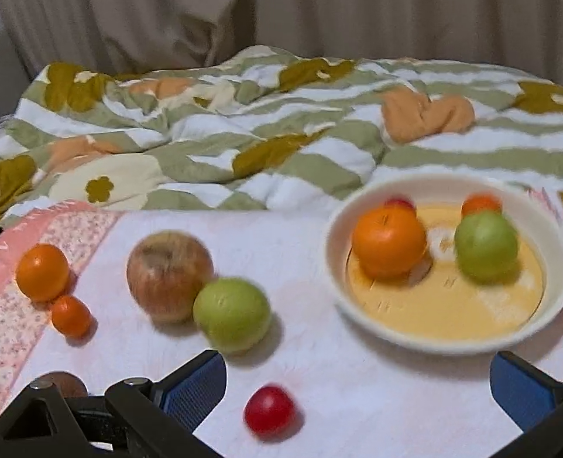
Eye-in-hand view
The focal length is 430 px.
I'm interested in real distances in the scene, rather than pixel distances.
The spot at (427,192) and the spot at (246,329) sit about 21.1 cm from each other.
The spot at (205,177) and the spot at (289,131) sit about 22.5 cm from each other.
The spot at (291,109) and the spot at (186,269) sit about 78.4 cm from each other.
